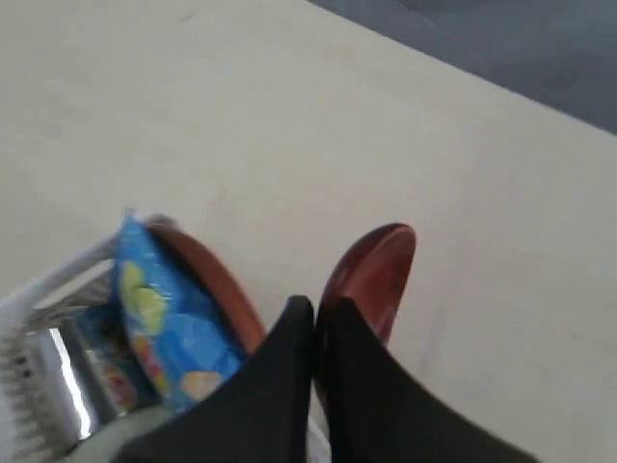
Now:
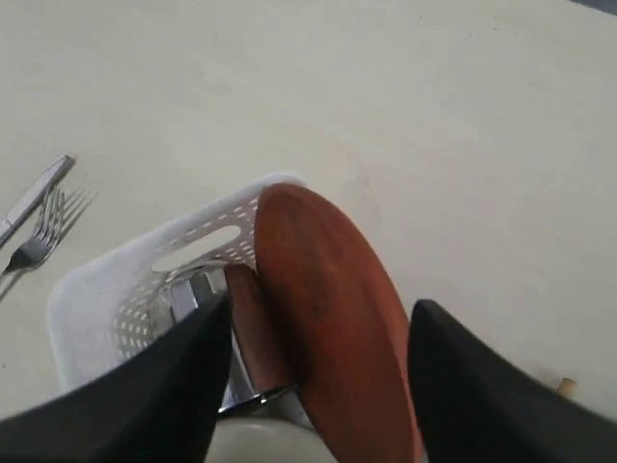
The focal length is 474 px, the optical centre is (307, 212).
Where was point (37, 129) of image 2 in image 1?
out of view
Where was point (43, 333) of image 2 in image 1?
out of view
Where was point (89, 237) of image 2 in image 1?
out of view
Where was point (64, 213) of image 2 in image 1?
out of view
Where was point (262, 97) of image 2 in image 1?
[118, 122]
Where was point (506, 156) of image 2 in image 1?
[333, 166]
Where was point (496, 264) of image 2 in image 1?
[332, 254]
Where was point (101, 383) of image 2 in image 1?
on the gripper
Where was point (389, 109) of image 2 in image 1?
[238, 130]
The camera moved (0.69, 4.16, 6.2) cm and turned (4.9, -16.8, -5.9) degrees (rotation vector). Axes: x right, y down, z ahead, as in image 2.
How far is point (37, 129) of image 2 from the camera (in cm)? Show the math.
Match in image 1: out of view, so can't triangulate
Estimated depth ≈ 40.4 cm
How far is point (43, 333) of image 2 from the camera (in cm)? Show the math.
Match in image 1: out of view, so can't triangulate
Estimated depth ≈ 33.4 cm
